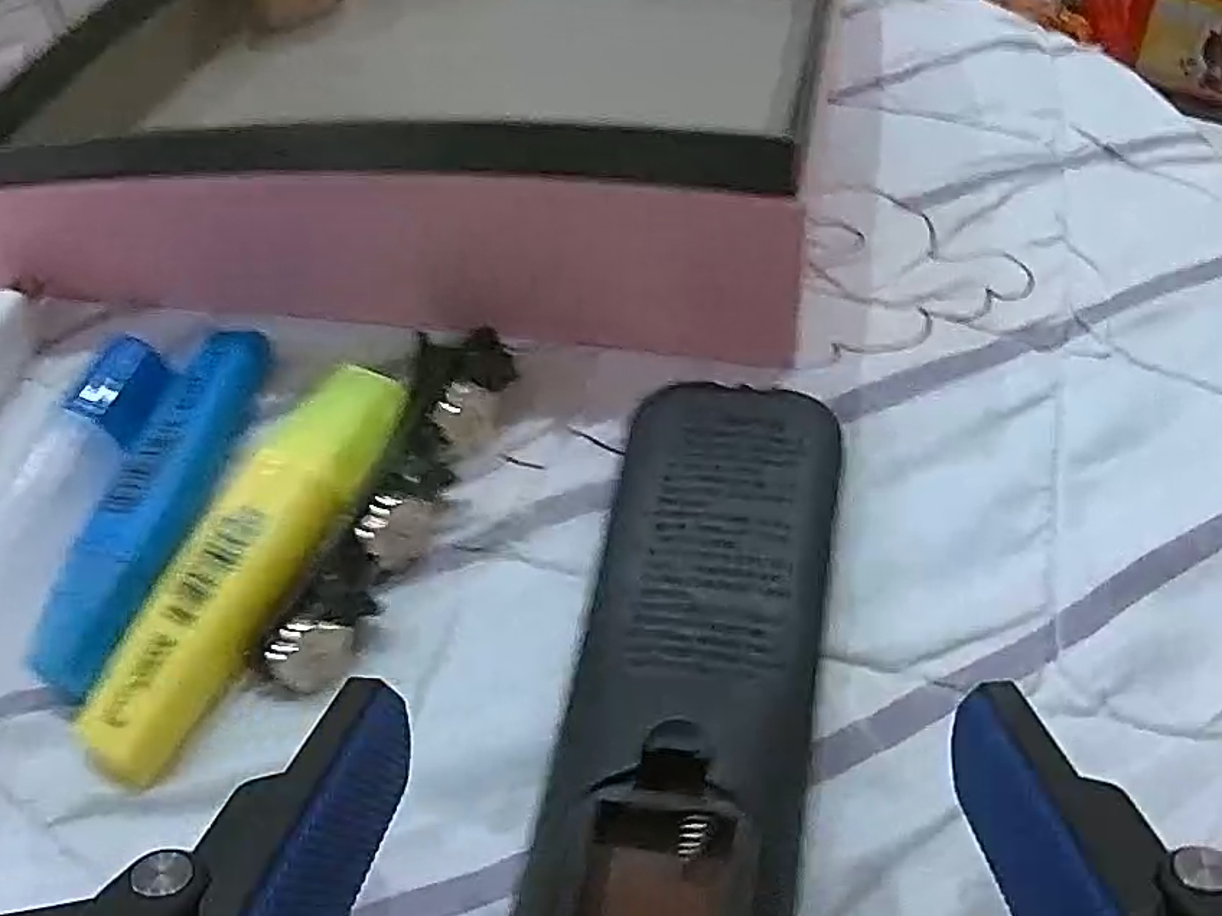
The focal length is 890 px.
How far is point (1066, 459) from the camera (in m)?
0.18
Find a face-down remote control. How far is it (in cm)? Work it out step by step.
Position in the image: (691, 632)
Edge pixels: (552, 753), (807, 804)
Size in pixels = sqrt((807 - 552)^2 + (804 - 753)^2) = 260 px
Actual size ≈ 4.2 cm
Distance = focal length * actual size / size in pixels = 890 * 4.2 / 260 = 14.4 cm
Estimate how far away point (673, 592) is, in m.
0.16
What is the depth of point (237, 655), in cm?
15.7
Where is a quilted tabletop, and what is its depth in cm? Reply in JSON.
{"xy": [1052, 372], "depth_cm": 19.9}
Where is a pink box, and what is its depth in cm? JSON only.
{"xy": [404, 244], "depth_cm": 19.6}
